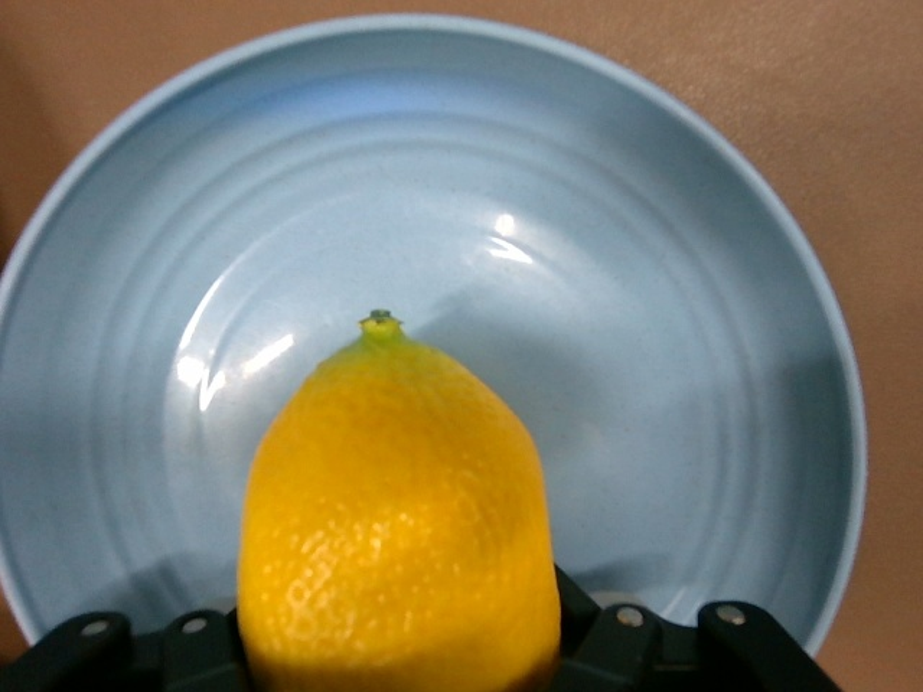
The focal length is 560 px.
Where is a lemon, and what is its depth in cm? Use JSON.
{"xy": [395, 570], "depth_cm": 8.2}
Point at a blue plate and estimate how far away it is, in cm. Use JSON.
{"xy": [469, 176], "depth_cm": 12.5}
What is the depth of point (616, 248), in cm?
12.5
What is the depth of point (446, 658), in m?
0.082
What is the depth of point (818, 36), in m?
0.128
